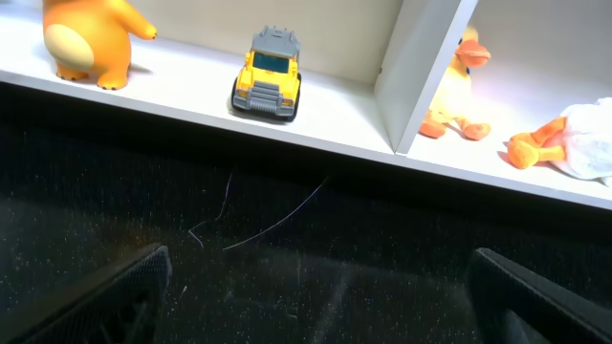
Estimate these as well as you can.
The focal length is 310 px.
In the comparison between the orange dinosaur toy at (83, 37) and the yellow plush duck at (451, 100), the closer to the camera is the orange dinosaur toy.
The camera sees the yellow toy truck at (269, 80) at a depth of 10.8 inches.
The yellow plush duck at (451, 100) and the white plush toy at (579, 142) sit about 5.1 inches from each other.
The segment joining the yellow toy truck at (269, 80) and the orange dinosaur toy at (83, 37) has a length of 6.1 inches.
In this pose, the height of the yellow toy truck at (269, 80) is 2.8 inches.
